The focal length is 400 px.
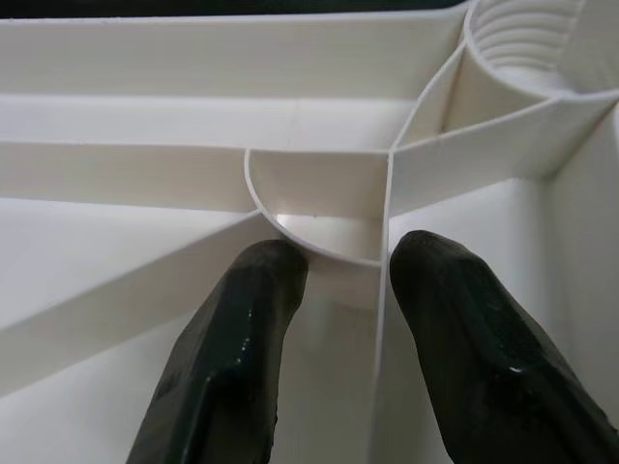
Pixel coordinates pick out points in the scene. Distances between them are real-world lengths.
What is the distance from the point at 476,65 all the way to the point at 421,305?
71 mm

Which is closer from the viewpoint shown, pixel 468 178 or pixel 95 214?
pixel 468 178

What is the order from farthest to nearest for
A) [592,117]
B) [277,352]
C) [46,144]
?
[46,144] → [592,117] → [277,352]

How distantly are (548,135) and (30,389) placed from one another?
0.17 metres

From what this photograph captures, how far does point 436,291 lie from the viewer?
72mm

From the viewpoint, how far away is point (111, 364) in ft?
0.40

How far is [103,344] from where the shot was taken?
122mm

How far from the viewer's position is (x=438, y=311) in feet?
0.23

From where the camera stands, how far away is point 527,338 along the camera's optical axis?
0.06 m

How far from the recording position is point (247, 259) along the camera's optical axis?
0.267 ft

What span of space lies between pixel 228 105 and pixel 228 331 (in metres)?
0.12

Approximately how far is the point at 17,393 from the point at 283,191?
10.7 cm

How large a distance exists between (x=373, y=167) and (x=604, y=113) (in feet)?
0.19

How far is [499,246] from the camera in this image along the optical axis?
0.372 ft

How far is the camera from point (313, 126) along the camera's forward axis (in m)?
0.15

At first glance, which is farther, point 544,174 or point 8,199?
point 8,199

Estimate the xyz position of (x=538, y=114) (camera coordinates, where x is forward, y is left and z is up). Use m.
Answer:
(0.097, -0.055, 0.028)

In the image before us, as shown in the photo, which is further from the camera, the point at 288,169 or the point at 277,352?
the point at 288,169

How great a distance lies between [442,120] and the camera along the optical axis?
0.13 metres

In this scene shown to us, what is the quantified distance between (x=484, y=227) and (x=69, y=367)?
0.448ft

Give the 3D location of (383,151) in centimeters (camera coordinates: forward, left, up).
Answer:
(9.9, -1.7, 1.9)

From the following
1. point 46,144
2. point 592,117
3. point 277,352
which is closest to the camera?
point 277,352

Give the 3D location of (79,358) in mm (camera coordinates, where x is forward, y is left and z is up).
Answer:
(124, 75, -41)
